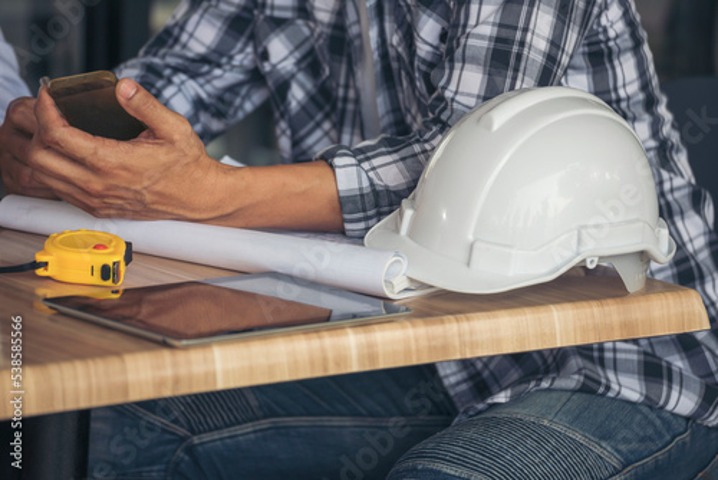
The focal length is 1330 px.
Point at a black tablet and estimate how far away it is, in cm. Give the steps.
Pixel: (224, 308)
Edge pixels: (52, 308), (405, 308)
Apparent span = 405 − 52 = 353 px
Physical span ≈ 25.8 cm
Depth = focal length × physical span / apparent span = 1330 × 25.8 / 353 = 97.2 cm
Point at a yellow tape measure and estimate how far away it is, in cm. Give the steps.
Pixel: (85, 257)
Edge pixels: (35, 256), (131, 259)
Apparent span = √((131 − 35)² + (259 − 256)²) = 96 px
Physical span ≈ 7.6 cm
Depth = focal length × physical span / apparent span = 1330 × 7.6 / 96 = 105.3 cm
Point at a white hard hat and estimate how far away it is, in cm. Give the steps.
Pixel: (529, 199)
Edge pixels: (368, 233), (649, 173)
Apparent span = √((649 − 368)² + (233 − 173)²) = 287 px
Physical span ≈ 23.1 cm
Depth = focal length × physical span / apparent span = 1330 × 23.1 / 287 = 107.0 cm
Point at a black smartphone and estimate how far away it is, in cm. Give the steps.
Pixel: (94, 105)
Edge pixels: (43, 78), (138, 134)
Apparent span = √((138 − 43)² + (134 − 78)²) = 110 px
Physical span ≈ 9.6 cm
Depth = focal length × physical span / apparent span = 1330 × 9.6 / 110 = 116.1 cm
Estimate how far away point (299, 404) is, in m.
1.45
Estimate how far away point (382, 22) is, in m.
1.48
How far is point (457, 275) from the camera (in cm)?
104.3
